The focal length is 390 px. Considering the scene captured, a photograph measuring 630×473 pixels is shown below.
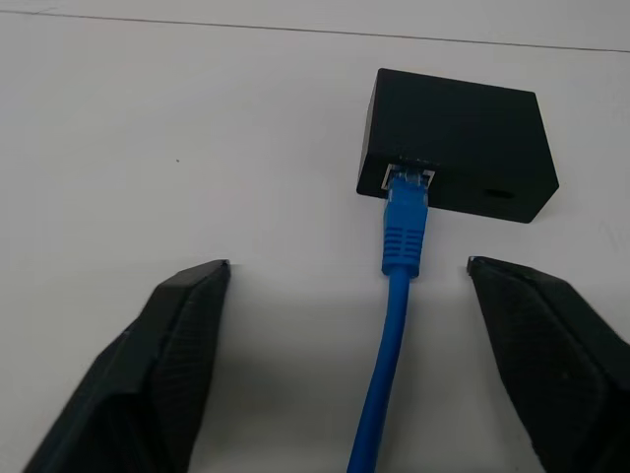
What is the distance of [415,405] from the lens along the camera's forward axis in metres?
0.087

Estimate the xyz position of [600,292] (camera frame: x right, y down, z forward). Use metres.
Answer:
(0.081, 0.016, 0.106)

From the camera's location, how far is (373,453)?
72 mm

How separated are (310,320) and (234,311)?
19 millimetres

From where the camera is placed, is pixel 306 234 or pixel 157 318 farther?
pixel 306 234

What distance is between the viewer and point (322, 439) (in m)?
0.082

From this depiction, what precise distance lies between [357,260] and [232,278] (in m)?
0.034

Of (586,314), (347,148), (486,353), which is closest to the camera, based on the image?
(586,314)

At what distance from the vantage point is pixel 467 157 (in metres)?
0.103

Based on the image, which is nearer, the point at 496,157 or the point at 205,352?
the point at 205,352

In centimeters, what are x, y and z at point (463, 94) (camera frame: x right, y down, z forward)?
(4.6, -4.3, 11.6)

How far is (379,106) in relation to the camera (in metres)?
0.115

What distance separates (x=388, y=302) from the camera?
3.65 inches

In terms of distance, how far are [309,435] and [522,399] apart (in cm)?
4.3

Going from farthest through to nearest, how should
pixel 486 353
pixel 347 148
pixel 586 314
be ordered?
pixel 347 148 → pixel 486 353 → pixel 586 314

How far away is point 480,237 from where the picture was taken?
0.373 feet

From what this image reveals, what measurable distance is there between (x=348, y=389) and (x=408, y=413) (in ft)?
0.046

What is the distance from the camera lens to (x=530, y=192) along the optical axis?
10.6 centimetres

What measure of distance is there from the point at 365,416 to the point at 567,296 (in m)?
0.044

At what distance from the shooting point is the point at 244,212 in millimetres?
115

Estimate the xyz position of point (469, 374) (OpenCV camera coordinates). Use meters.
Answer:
(0.037, 0.033, 0.091)

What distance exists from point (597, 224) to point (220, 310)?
11.7cm
